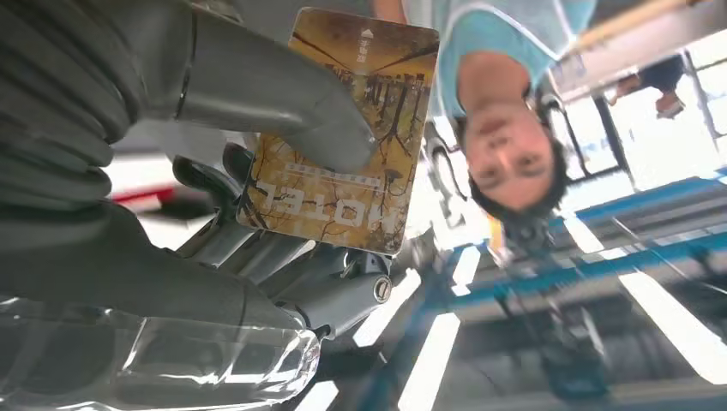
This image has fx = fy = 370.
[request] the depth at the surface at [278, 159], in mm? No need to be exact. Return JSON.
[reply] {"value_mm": 124}
